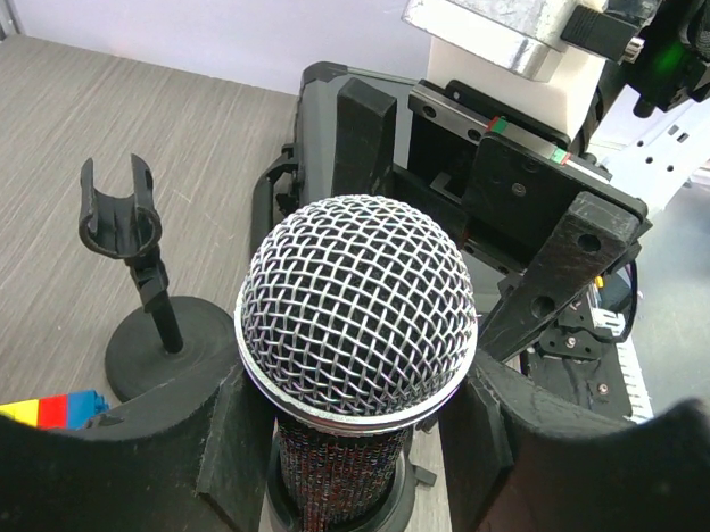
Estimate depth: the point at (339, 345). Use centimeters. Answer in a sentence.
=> The point at (339, 345) is at a depth of 8.8 cm.
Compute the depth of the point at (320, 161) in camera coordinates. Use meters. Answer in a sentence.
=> The point at (320, 161) is at a depth of 0.465 m.
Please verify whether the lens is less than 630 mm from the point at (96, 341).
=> yes
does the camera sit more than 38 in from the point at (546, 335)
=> no
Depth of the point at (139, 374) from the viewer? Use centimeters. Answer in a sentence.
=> From the lens, the point at (139, 374) is about 40.9 cm away.
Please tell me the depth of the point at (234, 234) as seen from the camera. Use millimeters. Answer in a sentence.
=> Looking through the camera, the point at (234, 234) is about 536 mm away.
